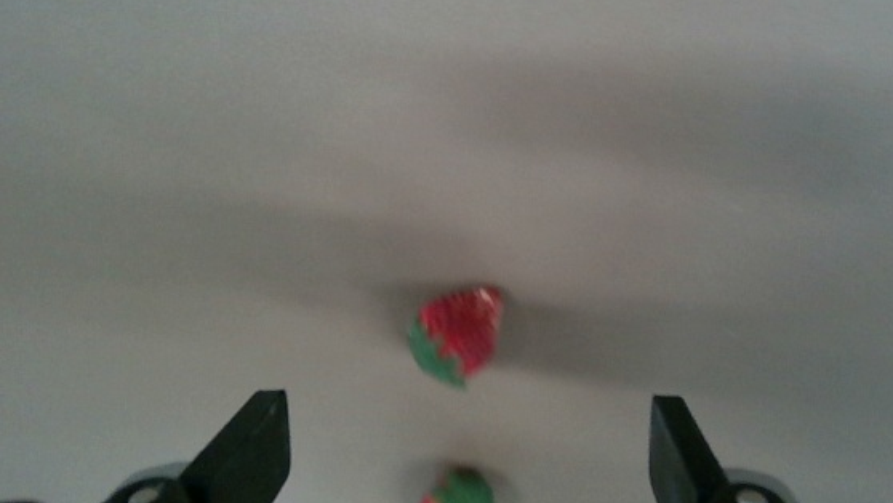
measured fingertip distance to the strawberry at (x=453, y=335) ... 6.2 centimeters
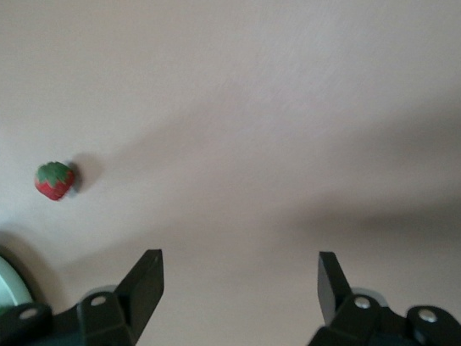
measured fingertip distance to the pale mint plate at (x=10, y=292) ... 38.1 centimeters
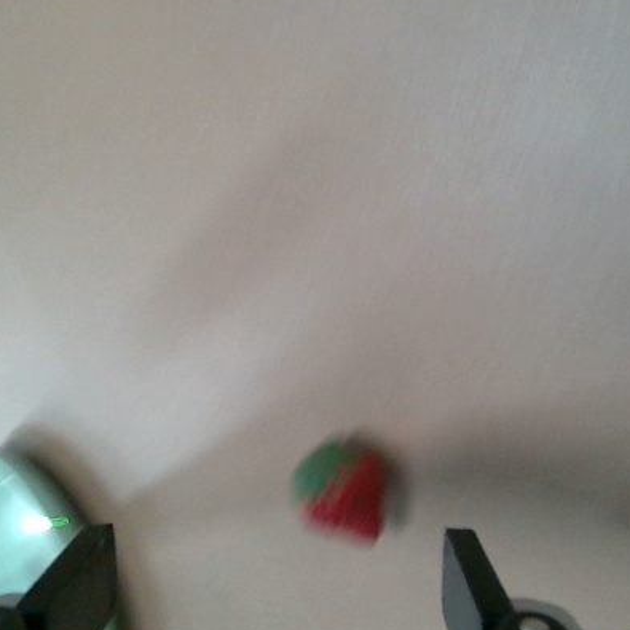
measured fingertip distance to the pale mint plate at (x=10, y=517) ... 37.0 centimeters
